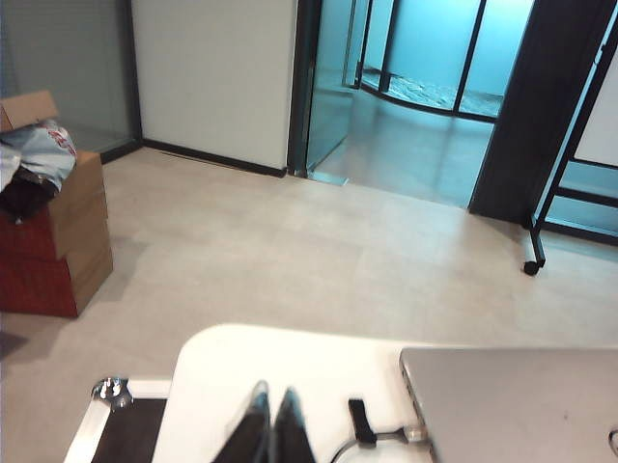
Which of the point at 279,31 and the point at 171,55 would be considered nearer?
the point at 279,31

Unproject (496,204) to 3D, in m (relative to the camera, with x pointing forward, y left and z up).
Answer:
(2.341, -0.955, 0.154)

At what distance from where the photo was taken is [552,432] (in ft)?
1.149

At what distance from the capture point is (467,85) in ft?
11.633

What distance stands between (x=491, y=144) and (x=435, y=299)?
98.4cm

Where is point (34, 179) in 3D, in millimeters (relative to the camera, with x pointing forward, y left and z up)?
(1100, 706, 132)

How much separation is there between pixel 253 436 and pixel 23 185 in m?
1.241

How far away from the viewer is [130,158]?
2.605 metres

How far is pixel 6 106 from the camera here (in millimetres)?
1059

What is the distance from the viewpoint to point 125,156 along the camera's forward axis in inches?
103.39

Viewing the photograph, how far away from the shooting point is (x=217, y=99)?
2.498m

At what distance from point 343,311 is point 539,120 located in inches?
53.41

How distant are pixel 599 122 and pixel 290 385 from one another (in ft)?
6.238

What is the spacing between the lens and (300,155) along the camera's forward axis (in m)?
2.563

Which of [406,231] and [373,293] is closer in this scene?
[373,293]

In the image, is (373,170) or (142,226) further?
(373,170)

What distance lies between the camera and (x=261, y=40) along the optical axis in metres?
2.266

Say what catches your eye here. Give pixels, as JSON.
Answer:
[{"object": "charging cable", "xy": [362, 428]}]
